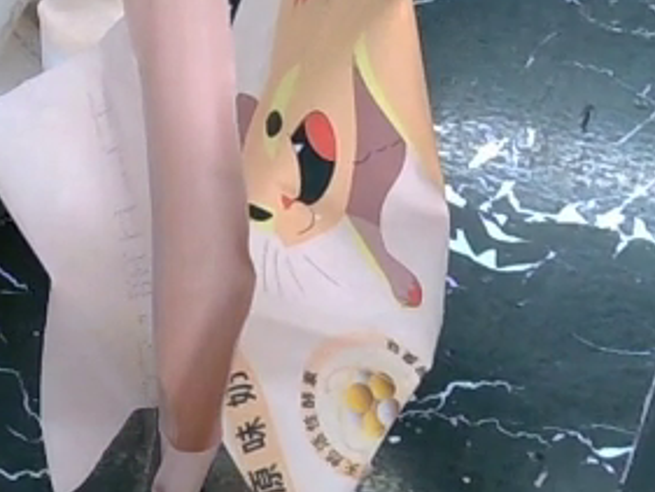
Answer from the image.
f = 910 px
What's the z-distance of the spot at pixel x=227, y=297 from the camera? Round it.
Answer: 10 cm
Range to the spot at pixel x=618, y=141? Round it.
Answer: 34 cm
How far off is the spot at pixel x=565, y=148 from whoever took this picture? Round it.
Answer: 35 cm
